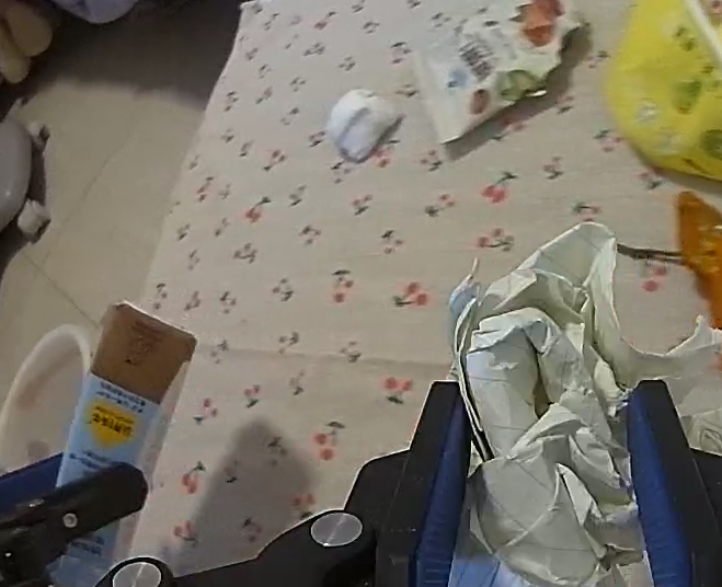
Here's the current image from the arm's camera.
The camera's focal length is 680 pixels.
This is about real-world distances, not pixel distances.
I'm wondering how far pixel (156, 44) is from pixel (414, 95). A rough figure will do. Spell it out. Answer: one hundred fourteen centimetres
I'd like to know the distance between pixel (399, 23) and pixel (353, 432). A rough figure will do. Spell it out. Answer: twenty-six centimetres
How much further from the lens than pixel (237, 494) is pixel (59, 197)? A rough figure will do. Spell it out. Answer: ninety-two centimetres
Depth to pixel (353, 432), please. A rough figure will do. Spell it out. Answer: thirty centimetres
